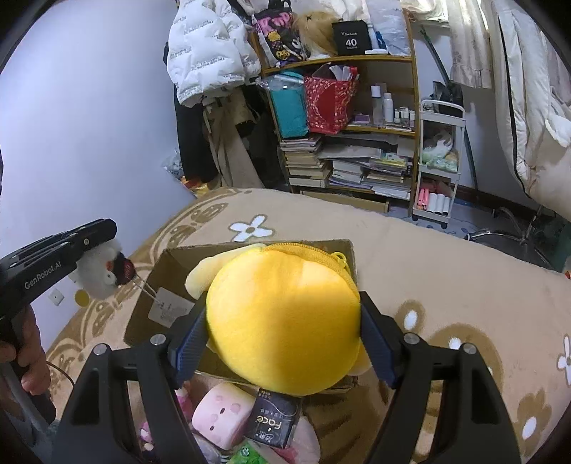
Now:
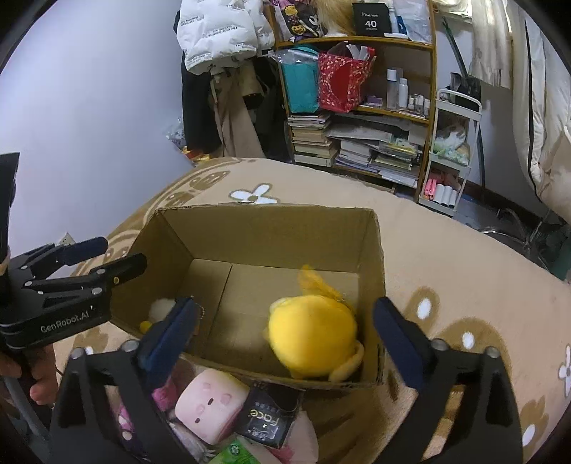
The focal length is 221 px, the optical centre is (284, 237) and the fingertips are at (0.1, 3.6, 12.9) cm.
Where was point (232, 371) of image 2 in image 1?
[240, 383]
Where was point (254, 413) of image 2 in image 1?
[260, 418]
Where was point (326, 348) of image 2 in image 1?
[317, 356]
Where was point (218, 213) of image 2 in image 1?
[220, 250]
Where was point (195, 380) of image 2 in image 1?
[208, 394]
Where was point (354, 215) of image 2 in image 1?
[334, 246]
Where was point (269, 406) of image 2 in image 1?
[272, 412]
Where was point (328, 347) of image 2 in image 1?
[319, 355]
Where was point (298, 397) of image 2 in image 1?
[298, 403]
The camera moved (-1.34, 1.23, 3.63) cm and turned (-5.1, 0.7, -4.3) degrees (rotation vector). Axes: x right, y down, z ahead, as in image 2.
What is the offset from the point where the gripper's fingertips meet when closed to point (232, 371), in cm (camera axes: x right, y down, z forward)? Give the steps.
Same point in image 1: (240, 383)
Lens distortion: too large to triangulate
Depth by eye ≈ 12.0 cm
Right of the camera ≈ -3.4 cm
Down from the camera ≈ 8.6 cm
Offset = (right, down, depth) − fingertips = (-3.4, 8.6, 12.0) − (0.1, 3.6, 12.9) = (-3.5, 5.0, -0.9) cm
Between the fingers? no
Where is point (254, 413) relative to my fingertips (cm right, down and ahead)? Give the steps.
Same point in image 1: (260, 418)
Lens distortion: too large to triangulate
Depth by eye ≈ 14.7 cm
Right of the camera ≈ -2.6 cm
Down from the camera ≈ 15.5 cm
Offset = (right, down, depth) − fingertips = (-2.6, 15.5, 14.7) − (0.1, 3.6, 12.9) = (-2.7, 11.9, 1.8) cm
Between the fingers? no
